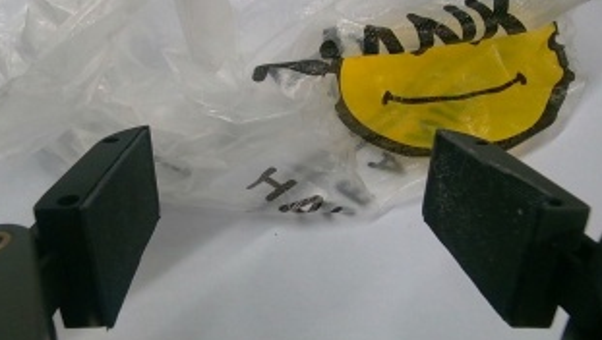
**Is the spot at pixel (x=542, y=263) set back farther from the camera than the spot at pixel (x=397, y=283)?**
No

**From the camera, how far is the spot at pixel (x=446, y=265)? (Unit: m) Use a full sentence.**
The spot at pixel (x=446, y=265) appears at a camera distance of 0.166 m.

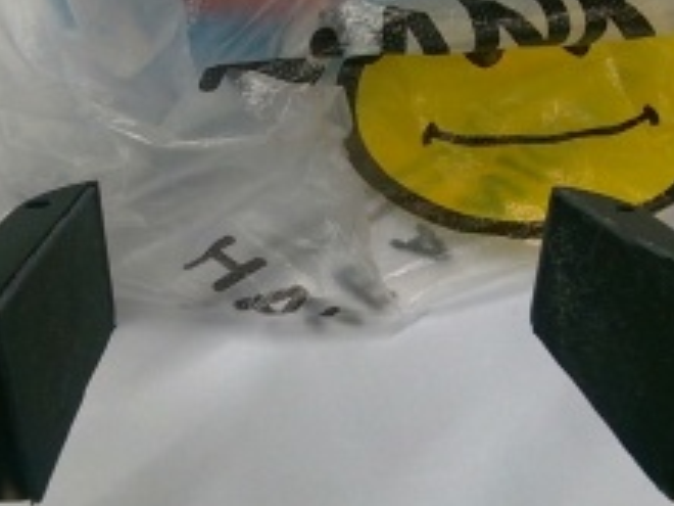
**Is the spot at pixel (x=387, y=4) set back farther from the camera than the spot at pixel (x=176, y=265)?**
No

**From the camera, how far is the spot at pixel (x=393, y=360)? (Unit: m) Use a full sentence.**
The spot at pixel (x=393, y=360) appears at a camera distance of 0.170 m.

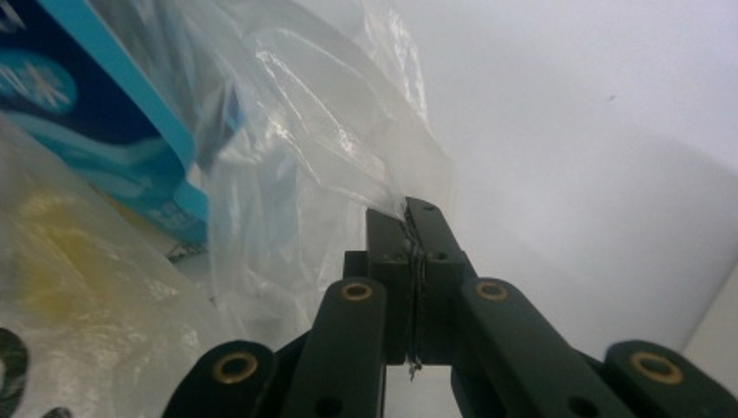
**Is the pouch near (x=79, y=103) set back farther from the camera than the spot at pixel (x=174, y=201)?**
No

**From the camera, how far is the spot at pixel (x=390, y=211)? (Unit: m) Use a full sentence.**
The spot at pixel (x=390, y=211) appears at a camera distance of 0.106 m.

